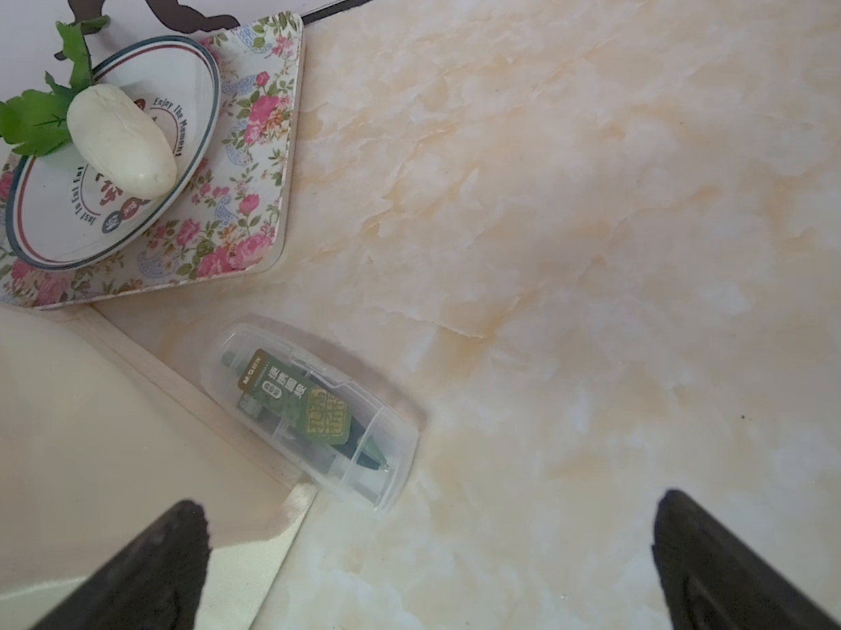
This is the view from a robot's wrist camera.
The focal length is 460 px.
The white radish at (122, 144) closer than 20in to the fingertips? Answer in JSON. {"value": true}
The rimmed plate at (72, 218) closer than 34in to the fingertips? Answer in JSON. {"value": true}
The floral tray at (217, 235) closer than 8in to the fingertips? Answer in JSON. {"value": false}
